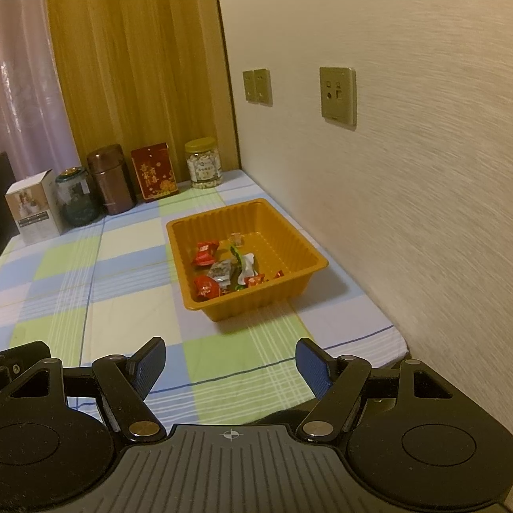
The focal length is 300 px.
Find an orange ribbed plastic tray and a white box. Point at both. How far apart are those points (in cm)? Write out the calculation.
Orange ribbed plastic tray: pixel (278, 247), depth ≈ 54.5 cm
White box: pixel (32, 201), depth ≈ 68.7 cm
Offset across the image ≈ 66.6 cm
Depth offset = 68.7 - 54.5 = 14.2 cm
Straight-line distance = √(offset across the image² + depth offset²) = √(66.6² + 14.2²) = 68.1 cm
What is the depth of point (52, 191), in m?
0.736
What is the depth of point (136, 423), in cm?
5.9
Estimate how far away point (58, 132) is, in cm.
134.7
